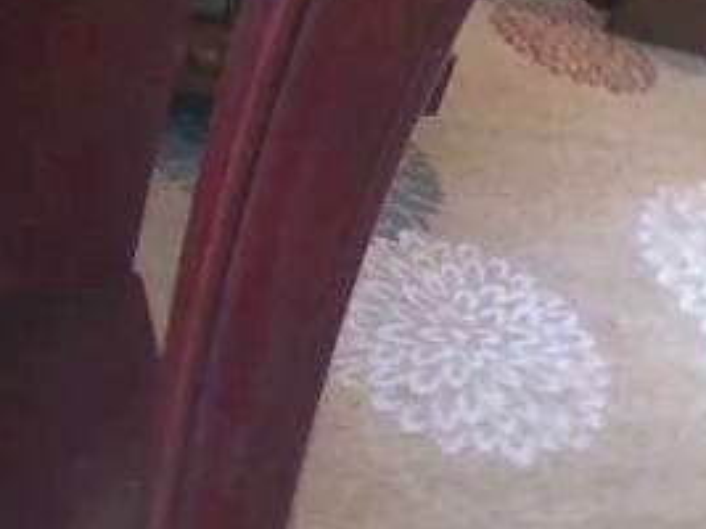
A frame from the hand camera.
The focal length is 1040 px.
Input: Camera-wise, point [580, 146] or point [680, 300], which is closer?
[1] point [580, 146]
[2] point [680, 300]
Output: [2]
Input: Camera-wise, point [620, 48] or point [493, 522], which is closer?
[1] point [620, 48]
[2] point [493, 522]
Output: [2]
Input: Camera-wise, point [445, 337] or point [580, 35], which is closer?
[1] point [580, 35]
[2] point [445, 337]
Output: [2]
